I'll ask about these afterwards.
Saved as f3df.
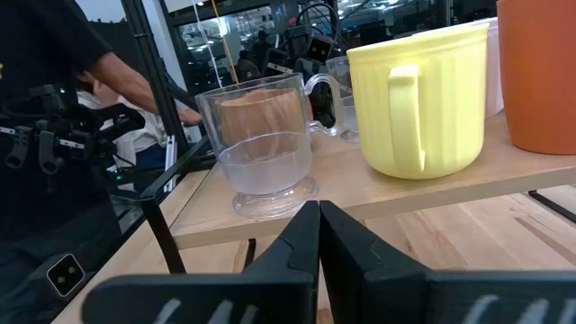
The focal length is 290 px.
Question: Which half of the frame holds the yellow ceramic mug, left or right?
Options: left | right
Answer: right

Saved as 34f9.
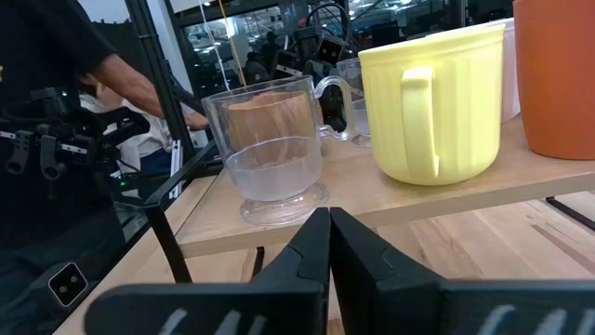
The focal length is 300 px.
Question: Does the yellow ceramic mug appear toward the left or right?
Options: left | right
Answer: right

